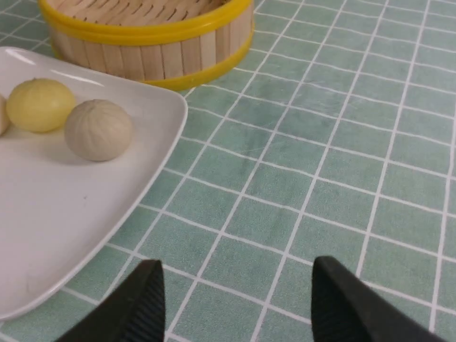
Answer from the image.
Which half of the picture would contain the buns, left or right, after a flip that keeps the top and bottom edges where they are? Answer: Right
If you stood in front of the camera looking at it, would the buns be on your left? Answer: No
